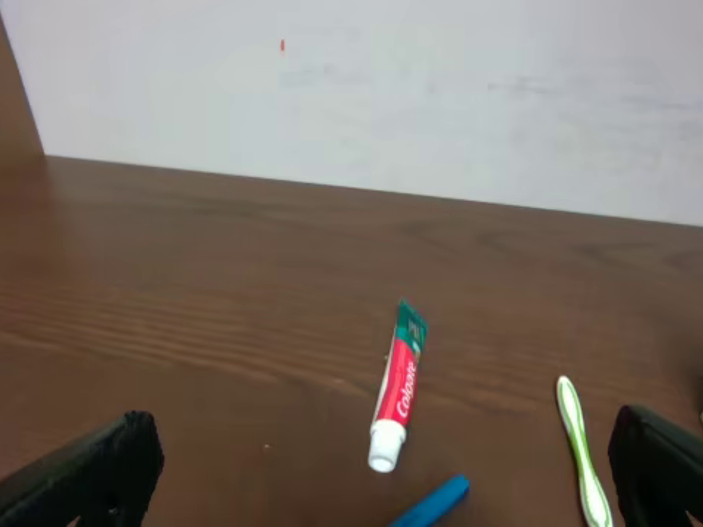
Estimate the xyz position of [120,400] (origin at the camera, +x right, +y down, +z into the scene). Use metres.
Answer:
(-0.151, 0.090, 0.318)

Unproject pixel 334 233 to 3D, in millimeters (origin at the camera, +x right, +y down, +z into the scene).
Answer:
(-18, -33, 523)

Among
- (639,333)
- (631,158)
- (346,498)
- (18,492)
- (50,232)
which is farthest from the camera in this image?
(631,158)

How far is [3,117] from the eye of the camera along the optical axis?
62.5 cm

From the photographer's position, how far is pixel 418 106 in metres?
0.56

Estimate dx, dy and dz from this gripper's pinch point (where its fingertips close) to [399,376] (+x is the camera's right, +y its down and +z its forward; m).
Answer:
(0.028, 0.041, 0.217)

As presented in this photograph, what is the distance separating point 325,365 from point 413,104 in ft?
1.14

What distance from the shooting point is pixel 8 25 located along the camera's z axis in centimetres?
60.4

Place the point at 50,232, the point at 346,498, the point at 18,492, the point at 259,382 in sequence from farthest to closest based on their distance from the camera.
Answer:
the point at 50,232
the point at 259,382
the point at 346,498
the point at 18,492

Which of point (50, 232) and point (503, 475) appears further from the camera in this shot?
point (50, 232)

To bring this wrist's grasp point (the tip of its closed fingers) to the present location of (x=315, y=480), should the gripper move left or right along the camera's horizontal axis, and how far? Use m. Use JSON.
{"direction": "left", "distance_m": 0.024}

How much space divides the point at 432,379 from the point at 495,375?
0.156 feet

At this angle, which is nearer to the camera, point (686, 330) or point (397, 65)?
point (686, 330)

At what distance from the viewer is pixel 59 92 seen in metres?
0.64

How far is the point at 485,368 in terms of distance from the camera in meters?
0.35

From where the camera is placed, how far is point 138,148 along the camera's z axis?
65.8 centimetres

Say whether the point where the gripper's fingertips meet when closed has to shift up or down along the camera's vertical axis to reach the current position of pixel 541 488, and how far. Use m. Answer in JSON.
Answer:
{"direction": "down", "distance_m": 0.096}

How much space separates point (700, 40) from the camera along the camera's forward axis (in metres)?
0.47

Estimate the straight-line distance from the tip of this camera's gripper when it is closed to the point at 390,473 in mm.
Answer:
201

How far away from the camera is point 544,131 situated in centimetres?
54.3

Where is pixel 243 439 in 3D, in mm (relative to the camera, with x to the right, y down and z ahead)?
(-66, 108, 294)

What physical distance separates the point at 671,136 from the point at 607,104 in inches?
3.35

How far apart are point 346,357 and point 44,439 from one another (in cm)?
19.5

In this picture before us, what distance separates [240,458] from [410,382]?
11.4 cm

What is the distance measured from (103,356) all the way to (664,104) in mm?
598

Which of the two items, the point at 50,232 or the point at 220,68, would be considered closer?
the point at 50,232

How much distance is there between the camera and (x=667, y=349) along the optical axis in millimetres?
371
